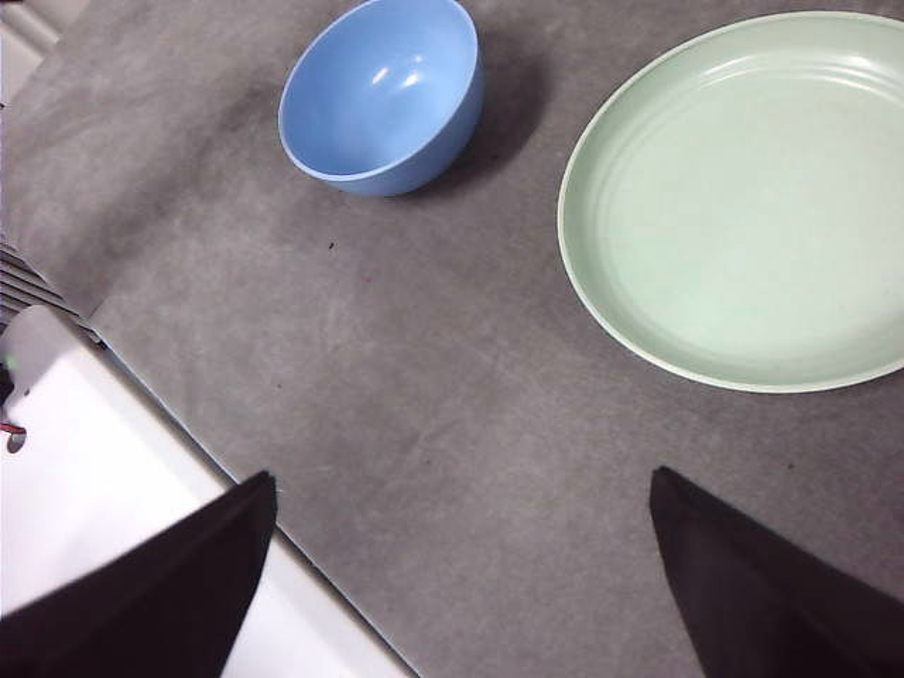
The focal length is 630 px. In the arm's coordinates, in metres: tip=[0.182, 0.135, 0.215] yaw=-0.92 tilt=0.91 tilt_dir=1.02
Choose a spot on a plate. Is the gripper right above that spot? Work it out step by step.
Plate: at (742, 198)
Spot straight below the gripper: (644, 581)
Gap right in the picture ≈ 0.072 m
Gap up in the picture ≈ 0.183 m
Picture right, in the arm's axes = (cos(yaw), sin(yaw)) = (cos(-0.92), sin(-0.92)) = (0.606, -0.796)
Picture up, in the arm's axes = (-sin(yaw), cos(yaw)) = (0.796, 0.606)
Move = gap right · picture right + gap up · picture up = 0.072 · (0.606, -0.796) + 0.183 · (0.796, 0.606) = (0.189, 0.054) m
New position = tip + move = (0.182, 0.135) + (0.189, 0.054) = (0.371, 0.189) m
Length of the move = √(0.189² + 0.054²) = 0.197 m
Lined up (within 0.02 m)? 0.197 ≥ 0.02, so no
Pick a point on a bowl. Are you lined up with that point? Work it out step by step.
Bowl: at (383, 92)
Spot straight below the gripper: (644, 581)
Gap right in the picture ≈ -0.137 m
Gap up in the picture ≈ 0.323 m
Picture right, in the arm's axes = (cos(yaw), sin(yaw)) = (cos(-0.92), sin(-0.92)) = (0.606, -0.796)
Picture up, in the arm's axes = (-sin(yaw), cos(yaw)) = (0.796, 0.606)
Move = gap right · picture right + gap up · picture up = -0.137 · (0.606, -0.796) + 0.323 · (0.796, 0.606) = (0.174, 0.305) m
New position = tip + move = (0.182, 0.135) + (0.174, 0.305) = (0.356, 0.440) m
Length of the move = √(0.174² + 0.305²) = 0.351 m
Lined up (within 0.02 m)? 0.351 ≥ 0.02, so no
